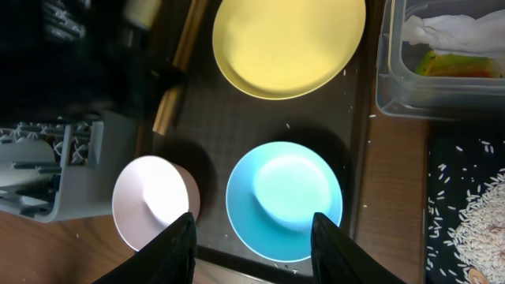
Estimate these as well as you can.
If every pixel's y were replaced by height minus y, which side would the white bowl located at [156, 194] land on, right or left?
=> Left
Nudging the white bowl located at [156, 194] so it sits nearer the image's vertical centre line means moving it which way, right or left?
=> Right
